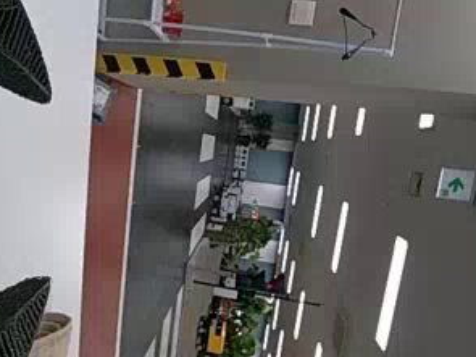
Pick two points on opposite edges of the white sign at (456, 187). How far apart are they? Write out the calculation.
Actual size ≈ 21.5 cm
Opposite edges: (454, 199), (459, 170)
Size in pixels = √((459 − 454)² + (199 − 170)²) = 29 px
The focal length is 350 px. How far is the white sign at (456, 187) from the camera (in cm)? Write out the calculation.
Depth = focal length × actual size ÷ size in pixels = 350 × 21.5 ÷ 29 = 259.5 cm
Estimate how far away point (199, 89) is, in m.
2.484
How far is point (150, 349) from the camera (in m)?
4.609
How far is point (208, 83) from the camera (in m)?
2.135
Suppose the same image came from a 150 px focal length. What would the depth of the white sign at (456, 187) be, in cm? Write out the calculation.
Depth = focal length × actual size ÷ size in pixels = 150 × 21.5 ÷ 29 = 111.2 cm
